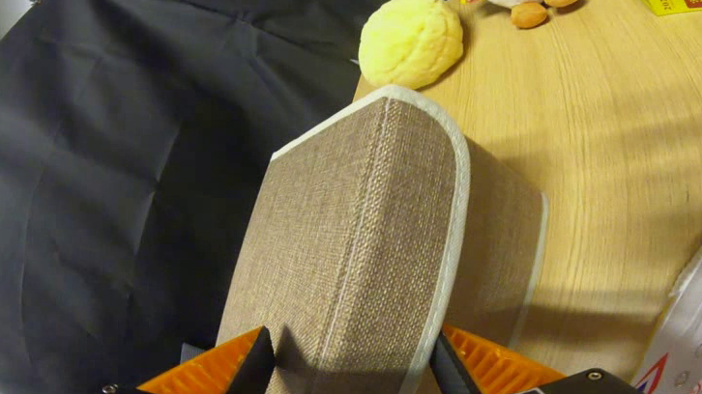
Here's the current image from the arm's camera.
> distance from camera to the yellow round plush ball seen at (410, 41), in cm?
33.4 centimetres
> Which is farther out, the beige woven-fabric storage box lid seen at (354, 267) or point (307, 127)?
point (307, 127)
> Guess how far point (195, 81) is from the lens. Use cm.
82.5 centimetres
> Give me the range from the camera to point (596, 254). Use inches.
6.8 inches
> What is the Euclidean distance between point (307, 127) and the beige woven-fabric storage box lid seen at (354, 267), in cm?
85.0 centimetres
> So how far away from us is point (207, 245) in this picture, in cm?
86.7 centimetres
